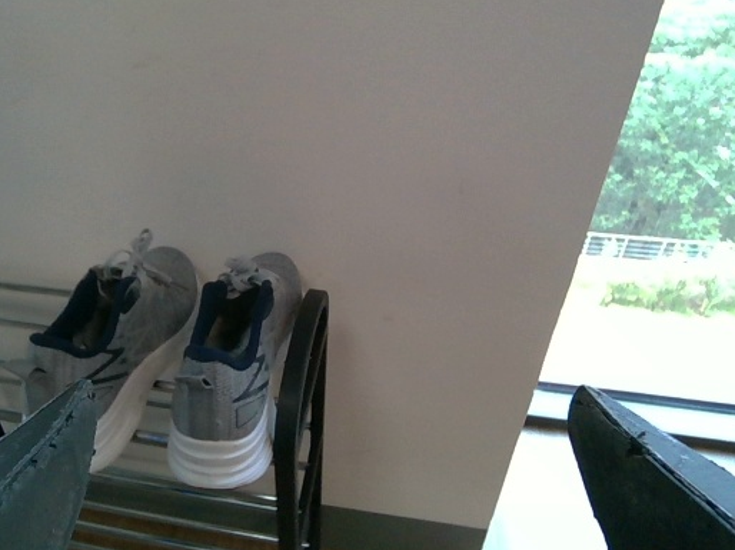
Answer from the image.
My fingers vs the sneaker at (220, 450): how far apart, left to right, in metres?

Close to 0.059 m left.

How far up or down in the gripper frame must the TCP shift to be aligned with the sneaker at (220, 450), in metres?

It's 0.272 m down in the gripper's frame.

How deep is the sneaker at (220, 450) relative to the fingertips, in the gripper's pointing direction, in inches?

It's 9.3 in.

